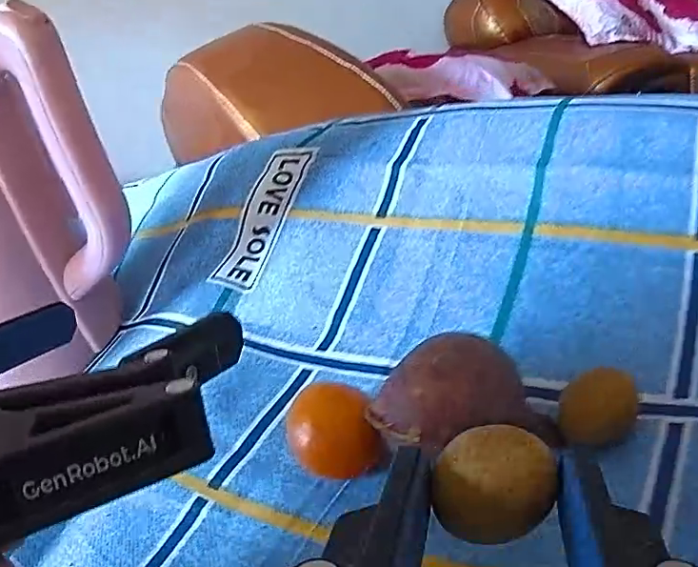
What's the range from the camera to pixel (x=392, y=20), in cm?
224.8
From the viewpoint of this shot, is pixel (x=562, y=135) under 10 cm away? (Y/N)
N
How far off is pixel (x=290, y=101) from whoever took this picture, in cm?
102.5
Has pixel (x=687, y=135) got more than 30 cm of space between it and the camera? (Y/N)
N
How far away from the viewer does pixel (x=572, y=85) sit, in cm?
163.9
